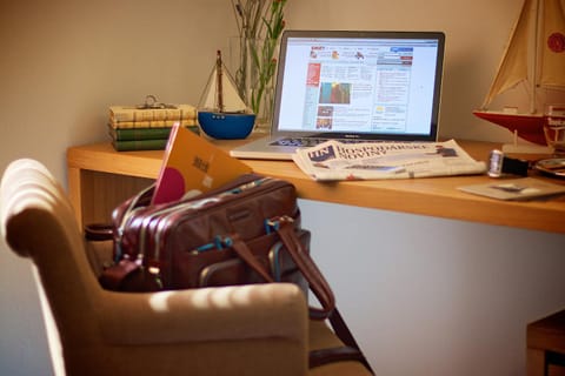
Q: How far is the yellow book @ (193,167) located from the laptop keyboard @ (313,141)?
A: 0.44 m
Q: what depth is the folded newspaper @ (385,161) at
A: 2.32 m
Q: Which is nearer to us in this shot, the laptop keyboard @ (313,141) or the brown leather bag?
A: the brown leather bag
Q: Estimate the camera's range to the yellow book @ (193,167).
A: 2.17 m
Q: Would you say the open laptop @ (353,89) sits under 5 m away from the camera?
A: yes
